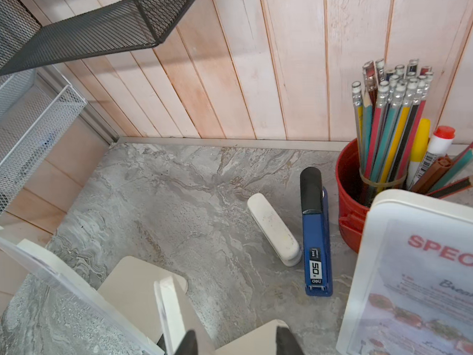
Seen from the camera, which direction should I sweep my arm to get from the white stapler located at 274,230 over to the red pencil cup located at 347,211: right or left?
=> right
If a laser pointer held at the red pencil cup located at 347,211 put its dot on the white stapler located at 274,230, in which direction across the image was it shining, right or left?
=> left
